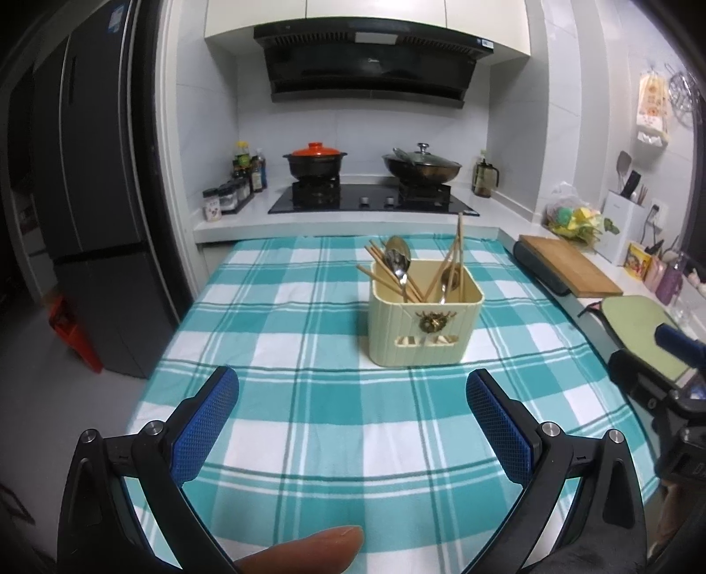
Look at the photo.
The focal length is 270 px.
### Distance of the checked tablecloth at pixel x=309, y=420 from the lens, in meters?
Roughly 0.332 m.

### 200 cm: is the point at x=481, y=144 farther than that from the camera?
No.

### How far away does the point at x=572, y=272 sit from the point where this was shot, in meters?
Roughly 0.515 m.

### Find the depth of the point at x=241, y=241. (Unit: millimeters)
Roughly 796 mm.

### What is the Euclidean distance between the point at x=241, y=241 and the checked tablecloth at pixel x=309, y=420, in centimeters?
Roughly 63.7 cm.

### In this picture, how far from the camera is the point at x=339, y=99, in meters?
Roughly 1.030 m.

